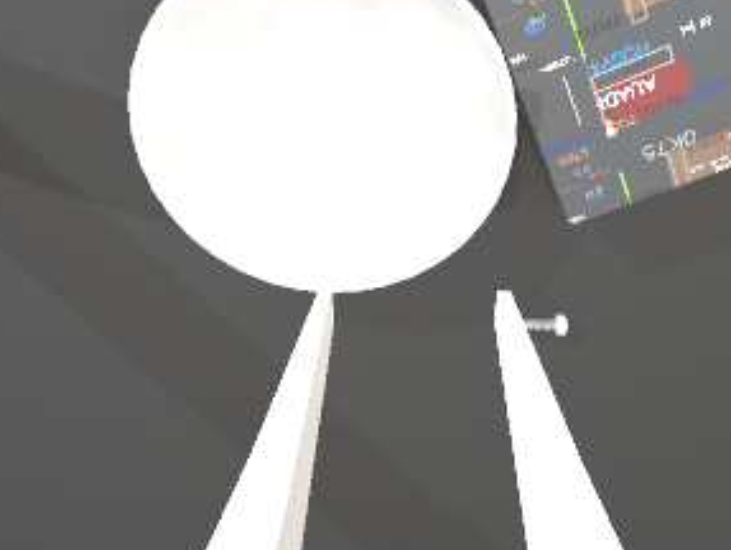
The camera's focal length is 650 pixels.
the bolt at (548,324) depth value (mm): 378
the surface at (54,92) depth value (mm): 317
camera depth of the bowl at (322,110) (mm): 311
